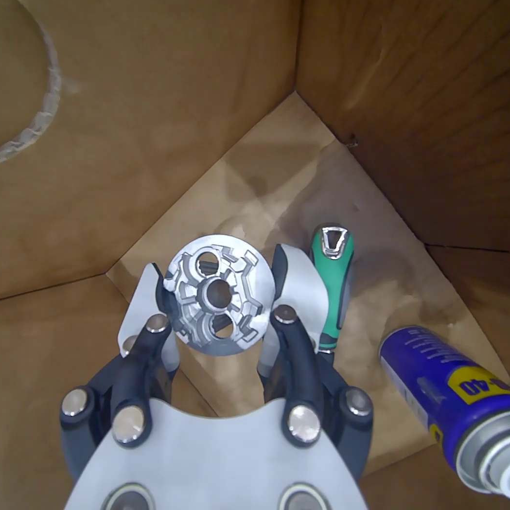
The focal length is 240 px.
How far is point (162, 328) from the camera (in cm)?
8.7
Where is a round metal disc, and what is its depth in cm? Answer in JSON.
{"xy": [220, 300], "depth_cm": 10.7}
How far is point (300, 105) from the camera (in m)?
0.163
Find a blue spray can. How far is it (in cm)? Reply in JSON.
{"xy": [450, 386], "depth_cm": 10.8}
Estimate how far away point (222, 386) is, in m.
0.206
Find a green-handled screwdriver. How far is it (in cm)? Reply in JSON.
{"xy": [335, 288], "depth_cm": 15.3}
